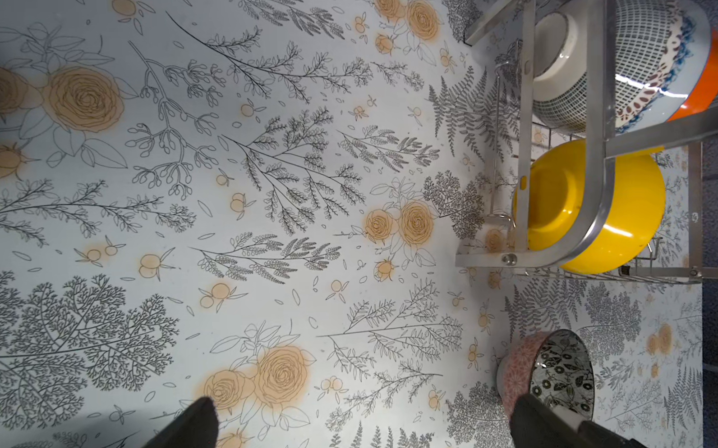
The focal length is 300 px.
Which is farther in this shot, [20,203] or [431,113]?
[431,113]

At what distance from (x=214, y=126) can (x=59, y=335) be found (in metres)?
0.158

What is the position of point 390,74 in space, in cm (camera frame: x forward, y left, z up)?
(29.8, -3.1, 13.4)

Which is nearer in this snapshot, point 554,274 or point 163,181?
point 163,181

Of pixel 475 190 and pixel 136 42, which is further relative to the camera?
pixel 475 190

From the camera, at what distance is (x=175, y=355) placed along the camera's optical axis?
208mm

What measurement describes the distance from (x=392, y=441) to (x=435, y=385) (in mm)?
63

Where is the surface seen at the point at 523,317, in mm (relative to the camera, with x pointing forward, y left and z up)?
(352, -194, -103)

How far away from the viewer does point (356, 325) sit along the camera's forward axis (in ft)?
0.868

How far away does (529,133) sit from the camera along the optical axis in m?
0.263

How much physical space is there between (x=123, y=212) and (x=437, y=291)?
0.265 meters

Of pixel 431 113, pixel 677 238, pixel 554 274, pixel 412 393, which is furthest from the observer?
pixel 677 238

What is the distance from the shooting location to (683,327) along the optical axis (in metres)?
0.515

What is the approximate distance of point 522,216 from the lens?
0.845 feet

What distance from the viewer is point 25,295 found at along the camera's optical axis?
0.180 metres

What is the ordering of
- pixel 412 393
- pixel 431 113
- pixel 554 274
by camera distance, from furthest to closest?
pixel 554 274
pixel 431 113
pixel 412 393

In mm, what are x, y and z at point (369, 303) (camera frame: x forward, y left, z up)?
(271, -10, -68)

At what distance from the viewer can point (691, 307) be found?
53.2 cm

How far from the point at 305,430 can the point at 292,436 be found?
0.035 ft

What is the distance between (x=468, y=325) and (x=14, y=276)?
1.160 feet

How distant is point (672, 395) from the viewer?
0.487 meters

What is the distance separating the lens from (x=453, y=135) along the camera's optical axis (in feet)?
1.069

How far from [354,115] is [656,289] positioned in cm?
56.2
